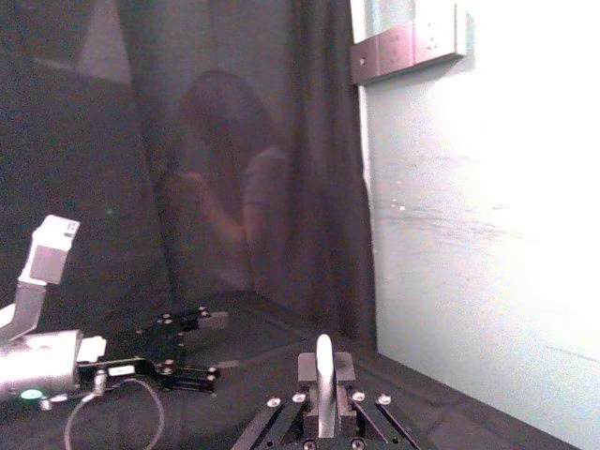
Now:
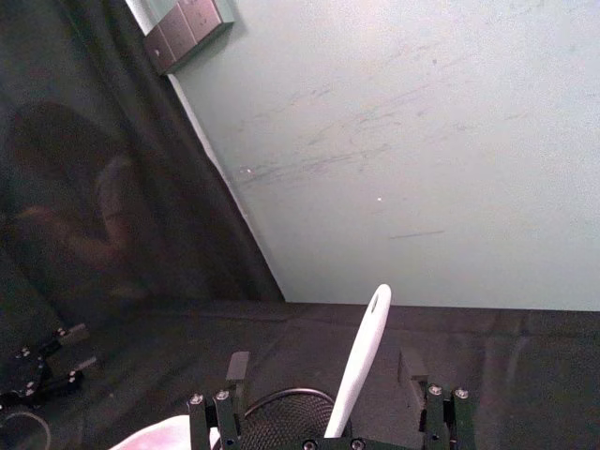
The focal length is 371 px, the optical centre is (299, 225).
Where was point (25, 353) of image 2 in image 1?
[167, 321]
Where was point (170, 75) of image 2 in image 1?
[361, 86]
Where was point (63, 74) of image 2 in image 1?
[268, 54]
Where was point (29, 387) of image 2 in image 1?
[167, 365]
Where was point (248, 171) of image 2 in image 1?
[401, 208]
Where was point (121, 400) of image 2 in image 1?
[225, 408]
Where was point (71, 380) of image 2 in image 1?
[210, 377]
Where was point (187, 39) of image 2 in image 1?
[402, 58]
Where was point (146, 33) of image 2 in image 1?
[358, 41]
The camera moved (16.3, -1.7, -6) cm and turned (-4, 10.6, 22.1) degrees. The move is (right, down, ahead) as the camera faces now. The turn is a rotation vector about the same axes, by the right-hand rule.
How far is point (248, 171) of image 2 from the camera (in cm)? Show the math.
Match in image 1: (401, 208)
Lens distortion: small
Without the rotation = (401, 208) rotated by (4, -10.6, -22.1) degrees = (314, 160)
Disparity in x = 314 - 248 = 66 px
Pixels from centre = 314 - 299 = 15 px
Depth = (focal length * move right - pixels from centre * move ahead) / disparity = (371 * 16.3 - 15 * (-6)) / 66 = (6047.3 - (-90)) / 66 = 6137.3 / 66 = 93.0 cm
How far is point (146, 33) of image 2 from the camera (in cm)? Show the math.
Match in image 1: (358, 41)
Lens distortion: small
Without the rotation = (358, 41) rotated by (4, -10.6, -22.1) degrees = (210, 11)
Disparity in x = 210 - 146 = 64 px
Pixels from centre = 210 - 299 = -89 px
Depth = (focal length * move right - pixels from centre * move ahead) / disparity = (371 * 16.3 - (-89) * (-6)) / 64 = (6047.3 - 534) / 64 = 5513.3 / 64 = 86.1 cm
